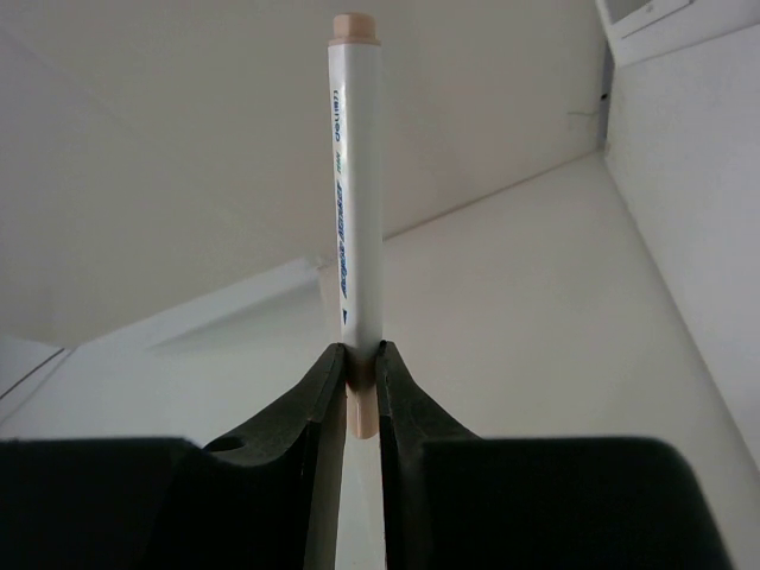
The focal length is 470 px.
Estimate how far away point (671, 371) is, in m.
0.680
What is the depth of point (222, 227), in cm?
73.7
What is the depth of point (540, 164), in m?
0.800
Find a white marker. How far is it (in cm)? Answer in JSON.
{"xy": [354, 46], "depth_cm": 11.3}
